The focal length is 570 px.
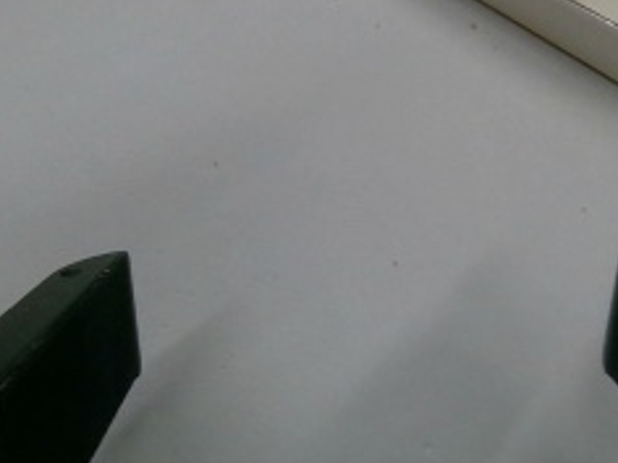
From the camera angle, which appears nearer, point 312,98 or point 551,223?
point 551,223

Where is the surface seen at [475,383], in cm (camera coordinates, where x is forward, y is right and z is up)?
(11.4, 3.4, -3.1)

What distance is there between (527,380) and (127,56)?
135 millimetres

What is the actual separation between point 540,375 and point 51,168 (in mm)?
122

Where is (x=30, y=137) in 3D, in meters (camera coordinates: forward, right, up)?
(0.145, -0.071, 0.024)

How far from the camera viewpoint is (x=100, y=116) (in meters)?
0.15

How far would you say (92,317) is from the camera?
78 millimetres

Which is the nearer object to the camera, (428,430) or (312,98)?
(428,430)

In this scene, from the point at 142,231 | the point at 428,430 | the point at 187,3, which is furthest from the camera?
the point at 187,3

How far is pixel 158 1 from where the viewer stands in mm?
178

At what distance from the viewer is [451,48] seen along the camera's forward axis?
172 mm

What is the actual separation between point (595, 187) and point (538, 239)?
0.081ft

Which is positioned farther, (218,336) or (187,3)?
(187,3)

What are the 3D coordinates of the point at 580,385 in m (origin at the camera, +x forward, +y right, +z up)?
(0.114, 0.055, -0.032)

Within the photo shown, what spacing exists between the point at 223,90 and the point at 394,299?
0.250ft

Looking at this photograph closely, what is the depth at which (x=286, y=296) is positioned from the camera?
0.12 meters

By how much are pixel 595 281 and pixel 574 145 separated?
0.137ft

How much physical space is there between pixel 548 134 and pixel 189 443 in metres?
0.12

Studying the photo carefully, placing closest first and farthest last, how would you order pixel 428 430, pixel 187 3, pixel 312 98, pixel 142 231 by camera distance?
pixel 428 430
pixel 142 231
pixel 312 98
pixel 187 3

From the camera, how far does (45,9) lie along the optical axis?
17.4 cm

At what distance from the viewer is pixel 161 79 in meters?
0.16

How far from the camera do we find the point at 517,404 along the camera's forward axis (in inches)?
4.40

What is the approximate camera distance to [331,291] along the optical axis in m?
0.12
